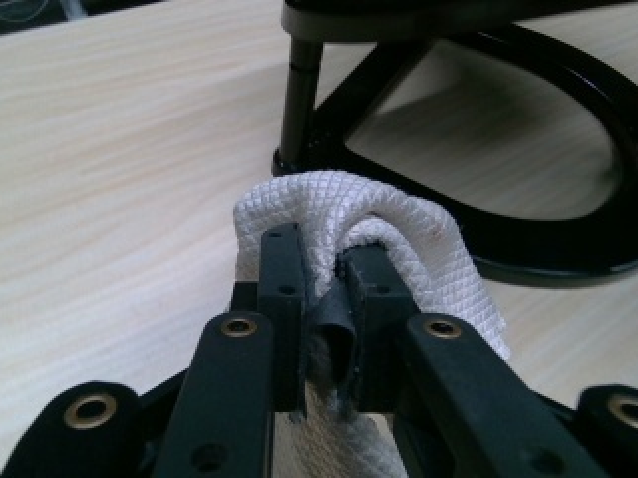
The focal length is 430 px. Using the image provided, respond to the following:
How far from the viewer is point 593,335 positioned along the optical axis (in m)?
0.236

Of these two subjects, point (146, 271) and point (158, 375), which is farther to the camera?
point (146, 271)

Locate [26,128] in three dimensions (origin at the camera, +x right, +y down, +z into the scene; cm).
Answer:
(-19.3, -7.3, 26.5)

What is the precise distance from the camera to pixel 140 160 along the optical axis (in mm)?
263

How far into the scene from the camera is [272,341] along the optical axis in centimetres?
6.8

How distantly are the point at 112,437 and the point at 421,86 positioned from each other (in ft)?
1.121

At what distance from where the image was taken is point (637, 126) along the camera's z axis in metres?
0.329

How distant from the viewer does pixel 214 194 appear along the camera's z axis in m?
0.255

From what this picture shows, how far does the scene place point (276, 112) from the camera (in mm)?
306

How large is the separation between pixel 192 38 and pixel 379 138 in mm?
181

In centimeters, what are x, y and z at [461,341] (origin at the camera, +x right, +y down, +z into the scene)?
(2.3, 1.6, 7.2)

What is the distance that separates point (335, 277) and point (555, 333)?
7.17 inches

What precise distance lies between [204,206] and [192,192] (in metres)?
0.013

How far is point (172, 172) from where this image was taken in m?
0.261

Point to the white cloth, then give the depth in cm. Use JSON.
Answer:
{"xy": [353, 214], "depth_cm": 10.5}

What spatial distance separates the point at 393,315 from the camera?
81mm

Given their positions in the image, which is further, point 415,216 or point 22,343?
point 22,343
